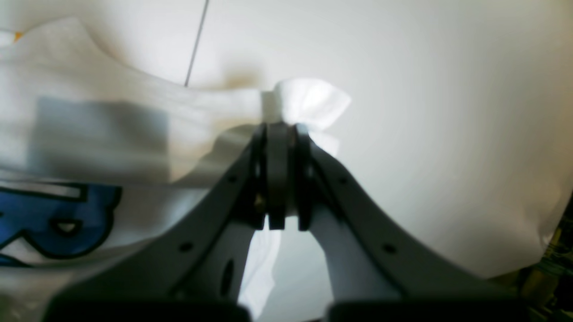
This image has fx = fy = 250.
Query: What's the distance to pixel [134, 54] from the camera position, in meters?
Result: About 0.138 meters.
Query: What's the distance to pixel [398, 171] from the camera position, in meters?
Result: About 0.318 meters.
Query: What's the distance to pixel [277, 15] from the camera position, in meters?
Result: About 0.172 meters.
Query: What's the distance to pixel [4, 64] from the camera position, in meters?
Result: About 0.114 meters.
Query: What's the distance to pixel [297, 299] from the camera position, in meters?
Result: About 0.299 meters.
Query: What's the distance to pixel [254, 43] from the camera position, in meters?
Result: About 0.171 meters.
